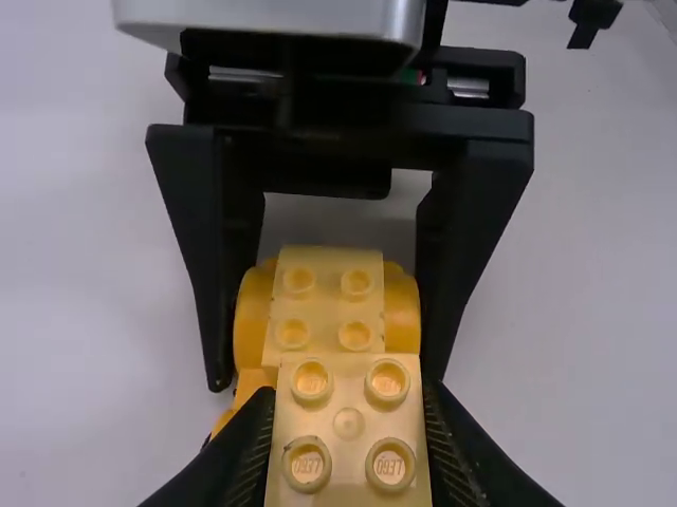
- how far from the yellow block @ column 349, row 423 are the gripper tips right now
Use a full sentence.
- Right now, the yellow block @ column 349, row 423 is 10 millimeters from the gripper tips.
